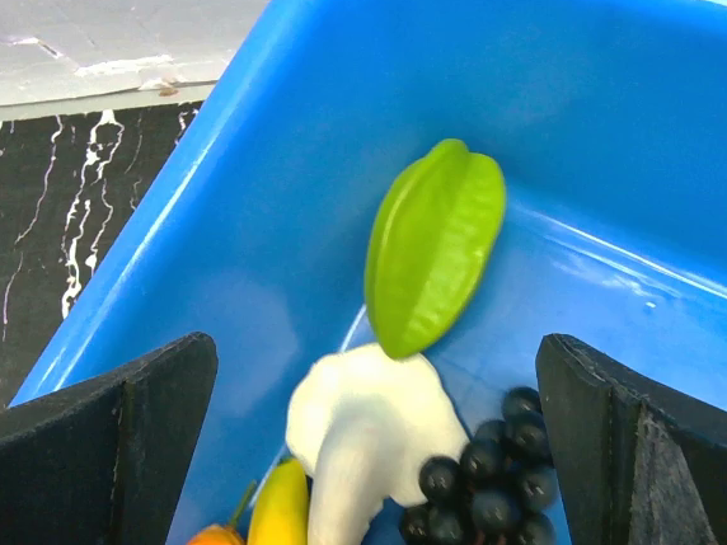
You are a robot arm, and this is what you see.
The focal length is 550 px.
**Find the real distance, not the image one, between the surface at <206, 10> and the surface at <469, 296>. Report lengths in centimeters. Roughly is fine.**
Somewhere around 22 centimeters.

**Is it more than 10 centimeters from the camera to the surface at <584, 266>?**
Yes

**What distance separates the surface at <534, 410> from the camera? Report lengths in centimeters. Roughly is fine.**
Its depth is about 21 centimeters.

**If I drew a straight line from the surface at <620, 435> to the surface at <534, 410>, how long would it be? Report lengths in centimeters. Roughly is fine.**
Best guess: 13 centimeters.

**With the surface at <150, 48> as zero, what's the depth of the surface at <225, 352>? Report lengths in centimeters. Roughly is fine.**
Something like -14 centimeters.

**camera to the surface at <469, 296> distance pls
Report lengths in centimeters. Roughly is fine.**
About 23 centimeters from the camera.

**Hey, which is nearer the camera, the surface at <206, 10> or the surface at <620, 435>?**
The surface at <620, 435> is nearer the lens.

